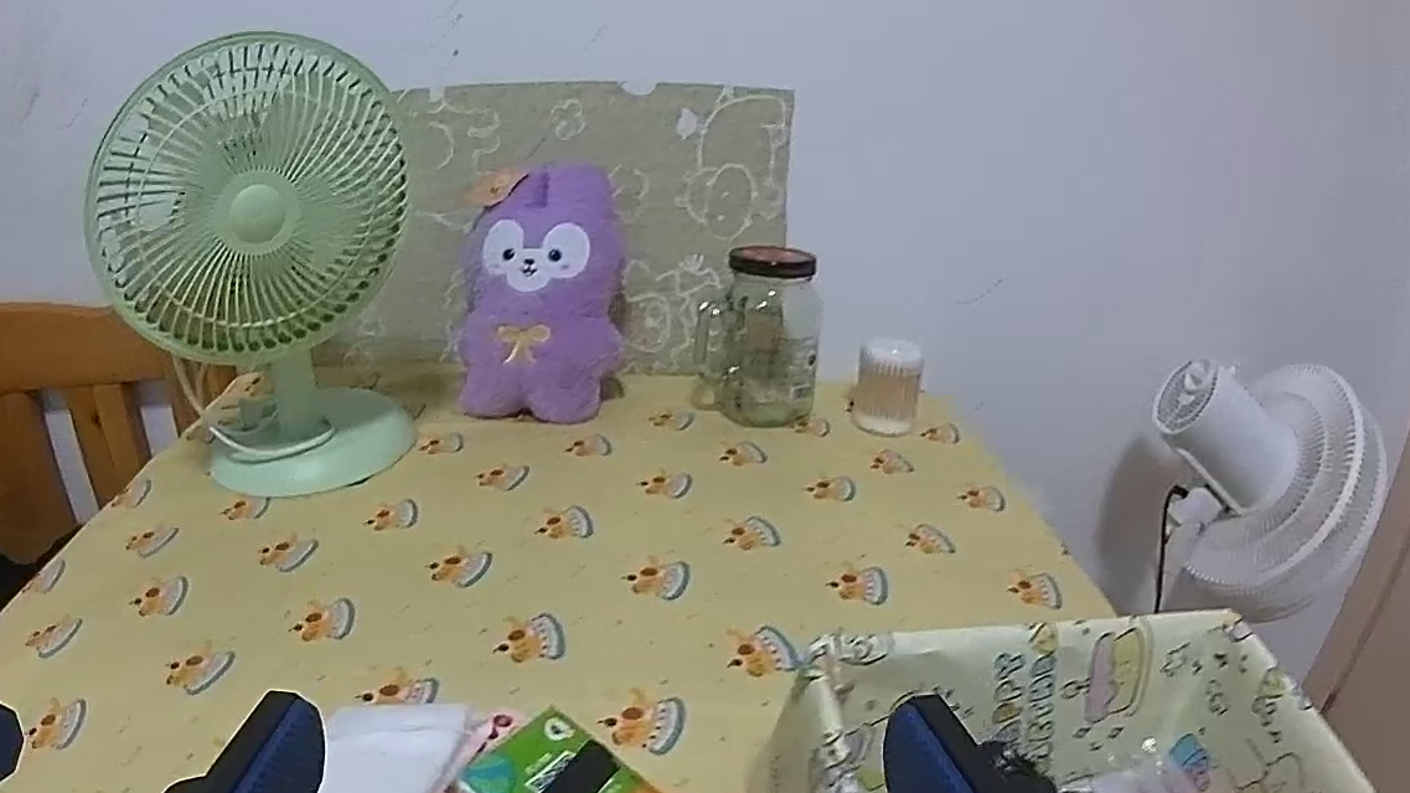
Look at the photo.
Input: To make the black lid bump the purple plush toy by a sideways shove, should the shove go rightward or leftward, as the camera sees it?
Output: Leftward.
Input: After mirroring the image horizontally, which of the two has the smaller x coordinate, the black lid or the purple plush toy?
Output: The black lid.
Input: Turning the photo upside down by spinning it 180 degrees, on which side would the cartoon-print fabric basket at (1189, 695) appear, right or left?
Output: Left.
